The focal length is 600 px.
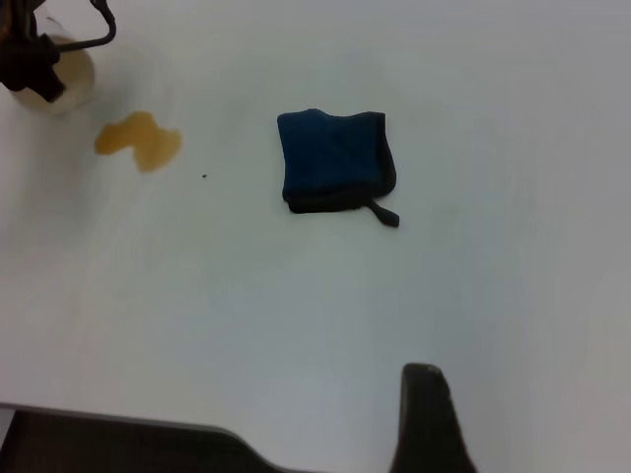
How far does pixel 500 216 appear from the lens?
0.553 metres

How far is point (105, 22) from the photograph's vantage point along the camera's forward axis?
731 mm

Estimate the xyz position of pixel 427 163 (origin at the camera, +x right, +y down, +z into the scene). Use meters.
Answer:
(0.115, -0.077, 0.591)

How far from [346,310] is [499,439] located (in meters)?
0.154

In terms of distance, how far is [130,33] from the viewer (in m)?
0.718

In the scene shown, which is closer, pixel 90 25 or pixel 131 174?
pixel 131 174

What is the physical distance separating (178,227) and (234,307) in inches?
4.07

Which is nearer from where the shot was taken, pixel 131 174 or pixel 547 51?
pixel 131 174

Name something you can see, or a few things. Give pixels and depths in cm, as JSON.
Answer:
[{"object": "rag", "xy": [333, 160], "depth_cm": 58.4}, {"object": "dark ledge", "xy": [118, 449], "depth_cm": 46.7}]

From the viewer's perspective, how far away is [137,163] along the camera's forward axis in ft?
2.004

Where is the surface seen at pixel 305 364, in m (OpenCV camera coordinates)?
(-0.004, 0.100, 0.488)

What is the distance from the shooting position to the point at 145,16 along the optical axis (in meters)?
0.733

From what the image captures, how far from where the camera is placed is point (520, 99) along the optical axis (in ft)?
2.065

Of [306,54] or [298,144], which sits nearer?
[298,144]

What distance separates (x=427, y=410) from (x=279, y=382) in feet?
1.277

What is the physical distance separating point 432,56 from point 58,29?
44.2cm

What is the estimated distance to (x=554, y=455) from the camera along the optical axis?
441mm

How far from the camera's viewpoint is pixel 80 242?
1.844 feet
